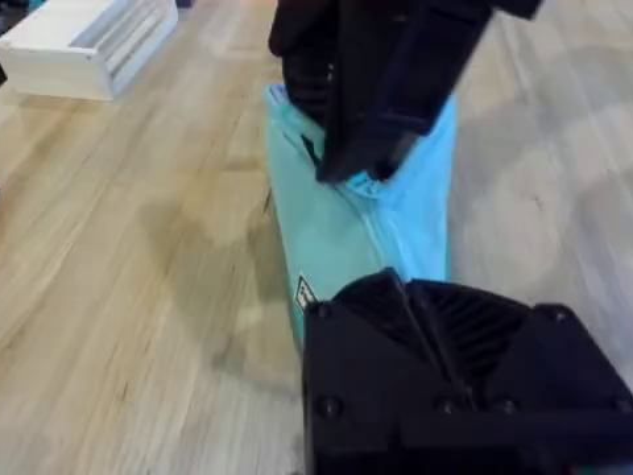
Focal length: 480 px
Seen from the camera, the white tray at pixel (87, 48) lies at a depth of four hundred seventy-five millimetres.
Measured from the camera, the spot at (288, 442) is two hundred fifty-nine millimetres away.
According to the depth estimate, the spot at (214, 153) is four hundred twenty-four millimetres from the camera.
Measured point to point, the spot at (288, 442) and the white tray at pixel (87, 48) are four hundred twenty-eight millimetres apart.
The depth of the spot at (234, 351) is two hundred ninety-five millimetres.
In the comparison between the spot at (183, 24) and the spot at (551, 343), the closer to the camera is the spot at (551, 343).
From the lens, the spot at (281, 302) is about three hundred nineteen millimetres away.
